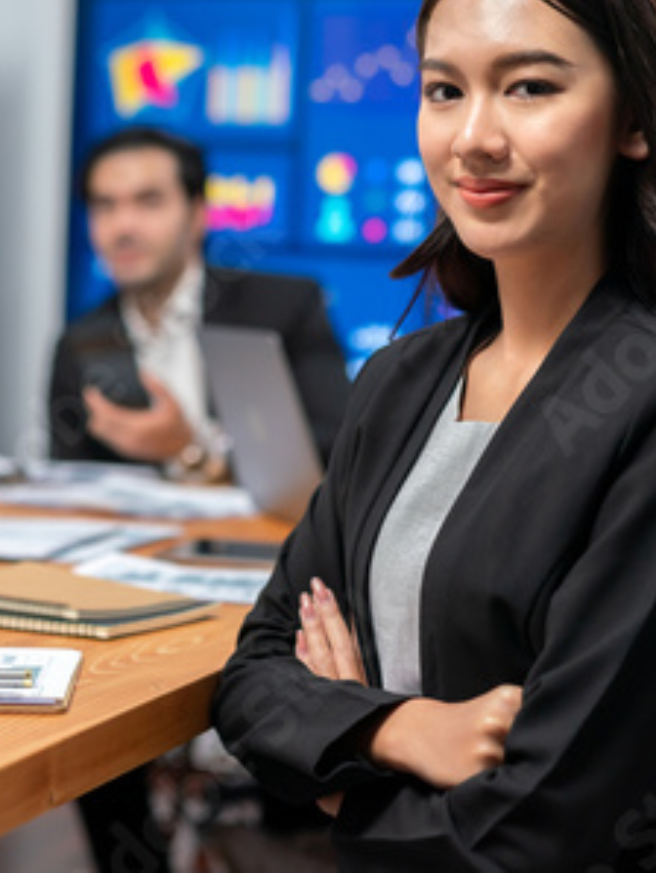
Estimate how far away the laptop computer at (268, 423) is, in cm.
240.2
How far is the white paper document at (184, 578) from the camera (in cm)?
194.1
